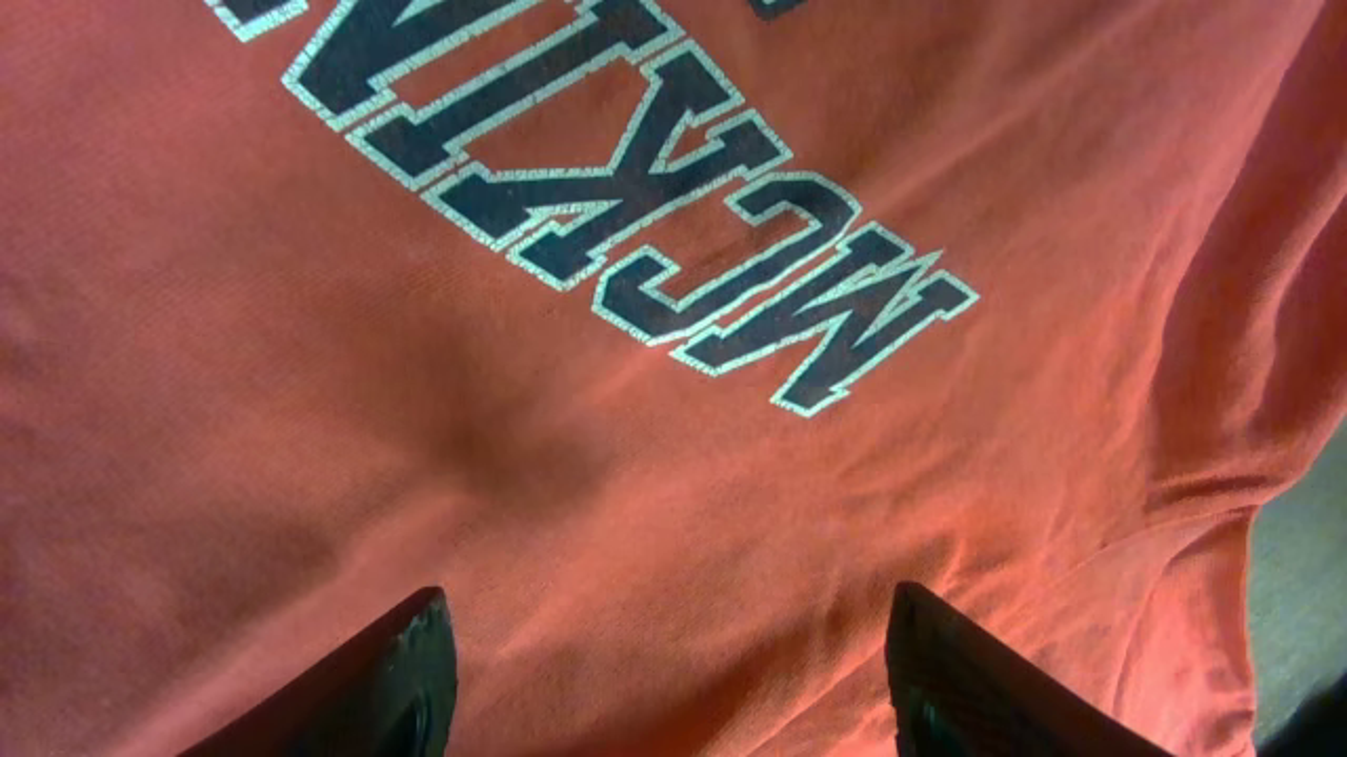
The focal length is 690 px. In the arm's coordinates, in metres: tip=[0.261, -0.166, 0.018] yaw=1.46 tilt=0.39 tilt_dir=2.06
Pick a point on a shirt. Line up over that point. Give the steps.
Shirt: at (630, 484)
Spot straight below the gripper: (619, 536)
Offset right in the image ~ 0.002 m
Offset up in the image ~ 0.009 m
Image right, in the arm's axes = (cos(yaw), sin(yaw)) = (cos(1.46), sin(1.46)) = (0.111, 0.994)
Image up, in the arm's axes = (-sin(yaw), cos(yaw)) = (-0.994, 0.111)
Move = offset right * image right + offset up * image up = 0.002 * (0.111, 0.994) + 0.009 * (-0.994, 0.111) = (-0.009, 0.003) m
New position = tip + move = (0.261, -0.166) + (-0.009, 0.003) = (0.252, -0.163) m
Length of the move = sqrt((-0.009)**2 + 0.003**2) = 0.009 m
Lined up before the move (within 0.02 m)? 0.009 < 0.02, so yes
